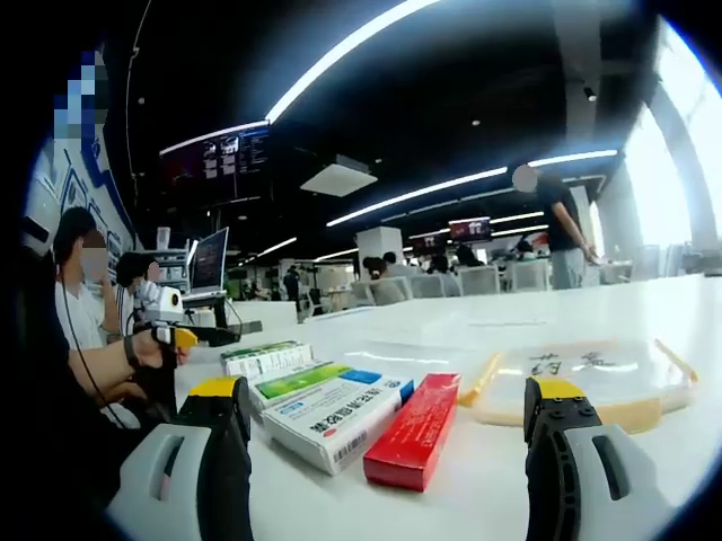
Looking through the camera, the point at (247, 343) is about 54.3 cm away.
In the depth comparison of the point at (381, 308) and the point at (311, 365), the closer one is the point at (311, 365).
The point at (381, 308) and the point at (382, 389) are 90.2 cm apart.
Seen from the camera, the point at (332, 419) lies at a depth of 15.2 cm.
